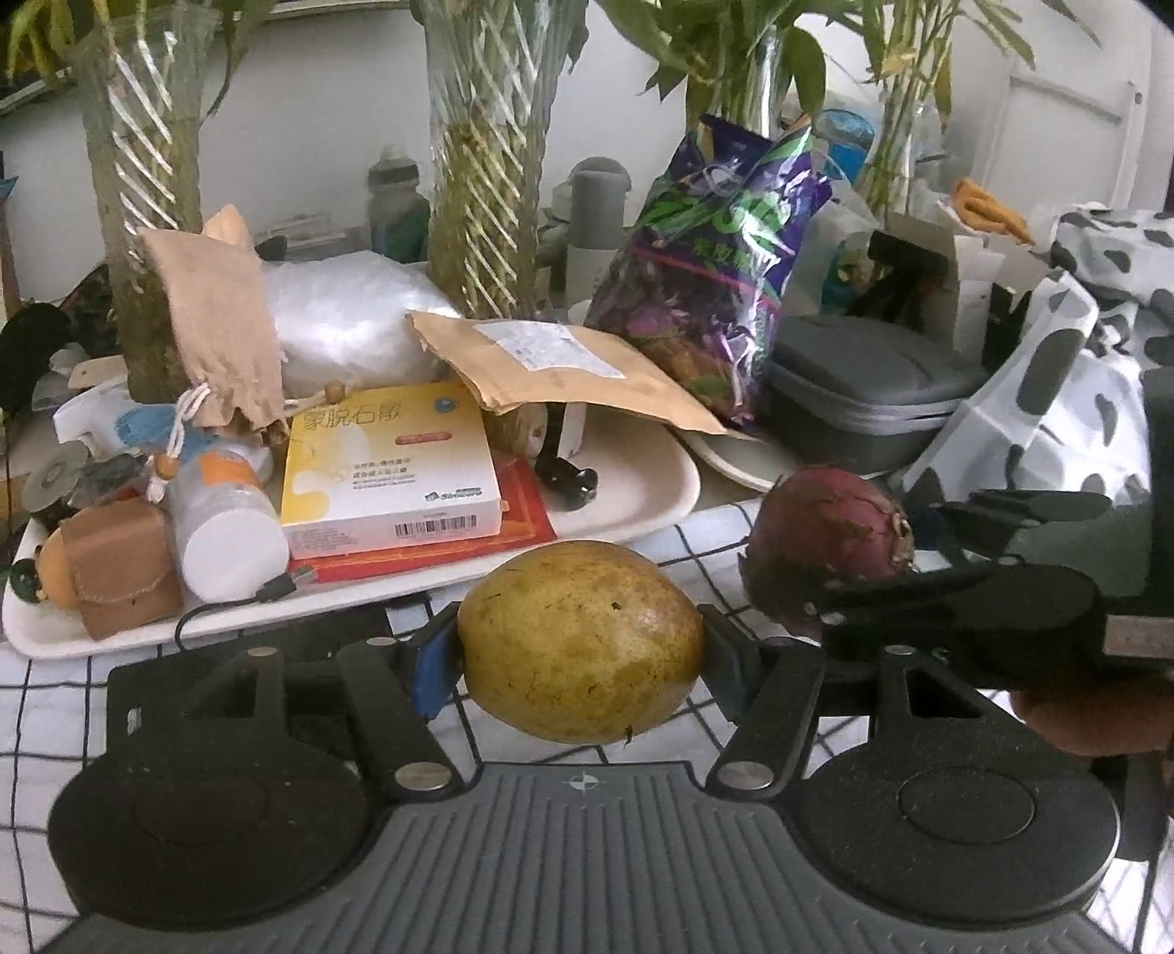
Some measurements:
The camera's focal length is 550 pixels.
closer to camera (the purple bag vs the brown envelope): the brown envelope
nearest pick (the yellow oval fruit seen at 580,632, the yellow box): the yellow oval fruit
point-to-point distance the brown envelope seen at 558,368–the grey case seen at 866,397: 192 millimetres
the yellow oval fruit seen at 580,632 - width: 56 millimetres
far object the dark red dragon fruit seen at 830,544 vs the grey case: the grey case
sensor-to-white tray distance: 303 millimetres
Distance (the purple bag seen at 720,243, the dark red dragon fruit seen at 830,544): 205 millimetres
